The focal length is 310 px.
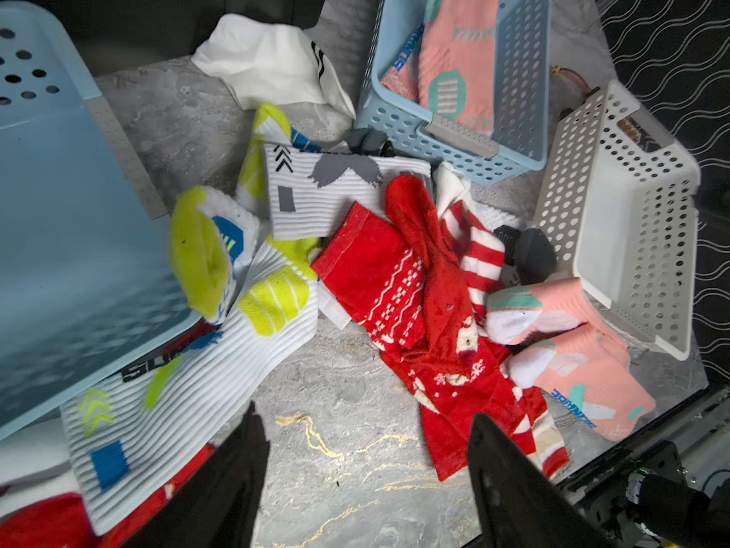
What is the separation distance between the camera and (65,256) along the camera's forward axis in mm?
238

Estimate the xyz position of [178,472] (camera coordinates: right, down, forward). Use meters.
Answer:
(-0.126, 0.125, 0.216)

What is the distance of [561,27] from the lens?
0.519 metres

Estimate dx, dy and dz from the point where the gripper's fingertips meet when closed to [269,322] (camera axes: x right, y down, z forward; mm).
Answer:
(-75, -12, 143)

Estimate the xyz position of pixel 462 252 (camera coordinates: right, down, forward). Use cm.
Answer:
(10.5, -2.3, 32.7)

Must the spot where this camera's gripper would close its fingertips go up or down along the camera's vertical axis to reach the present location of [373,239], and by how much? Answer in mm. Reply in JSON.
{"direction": "up", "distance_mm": 76}

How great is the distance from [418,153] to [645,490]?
1.592ft

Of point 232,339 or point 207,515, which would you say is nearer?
point 207,515

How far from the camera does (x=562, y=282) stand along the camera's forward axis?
298 mm

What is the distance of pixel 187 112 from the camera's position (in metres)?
0.284

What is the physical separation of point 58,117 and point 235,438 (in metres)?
0.311

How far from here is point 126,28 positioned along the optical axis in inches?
9.05

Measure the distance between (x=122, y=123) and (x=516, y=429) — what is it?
477 mm

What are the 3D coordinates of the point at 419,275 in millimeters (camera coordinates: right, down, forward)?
(49, 0, 278)

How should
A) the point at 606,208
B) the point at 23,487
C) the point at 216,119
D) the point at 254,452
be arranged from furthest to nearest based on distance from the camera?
1. the point at 606,208
2. the point at 216,119
3. the point at 23,487
4. the point at 254,452

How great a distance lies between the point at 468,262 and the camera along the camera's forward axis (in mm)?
311

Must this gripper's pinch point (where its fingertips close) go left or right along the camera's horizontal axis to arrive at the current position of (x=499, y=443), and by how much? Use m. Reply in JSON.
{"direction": "right", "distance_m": 0.033}

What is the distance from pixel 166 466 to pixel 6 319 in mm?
158

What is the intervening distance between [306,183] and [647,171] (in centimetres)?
56.0

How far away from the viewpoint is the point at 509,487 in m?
0.072

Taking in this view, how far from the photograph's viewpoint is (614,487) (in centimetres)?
39.8

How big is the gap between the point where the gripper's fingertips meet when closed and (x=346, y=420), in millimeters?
220

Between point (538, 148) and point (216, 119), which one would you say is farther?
point (538, 148)

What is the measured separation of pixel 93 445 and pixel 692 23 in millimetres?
940

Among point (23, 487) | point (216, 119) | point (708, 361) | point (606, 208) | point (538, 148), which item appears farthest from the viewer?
point (708, 361)

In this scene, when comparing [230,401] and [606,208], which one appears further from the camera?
[606,208]

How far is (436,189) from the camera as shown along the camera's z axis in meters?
0.334
